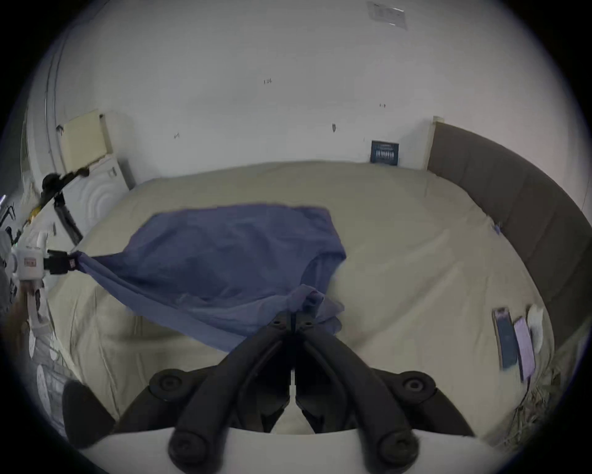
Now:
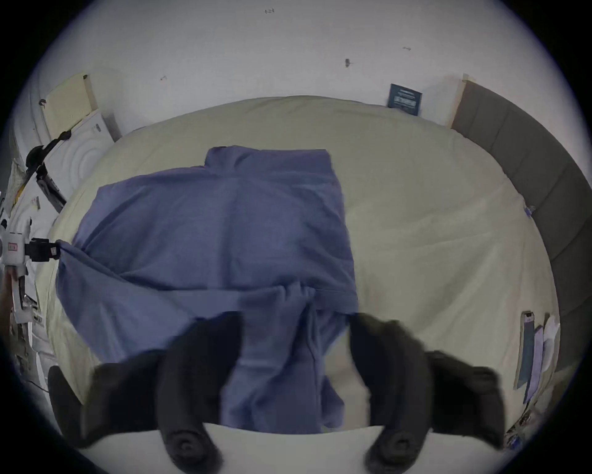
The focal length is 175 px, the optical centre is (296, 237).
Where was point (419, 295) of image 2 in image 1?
[383, 313]
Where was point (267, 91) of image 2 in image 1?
[268, 156]
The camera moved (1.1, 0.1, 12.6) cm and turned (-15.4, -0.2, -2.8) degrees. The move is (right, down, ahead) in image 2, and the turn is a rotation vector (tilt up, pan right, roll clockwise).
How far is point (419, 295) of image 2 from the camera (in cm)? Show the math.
In image 1: (383, 313)
Lens distortion: too large to triangulate
Depth by eye ~ 14.8 cm
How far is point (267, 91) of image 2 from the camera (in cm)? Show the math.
In image 1: (268, 156)
Lens distortion: too large to triangulate
Depth by eye ~ 65.1 cm
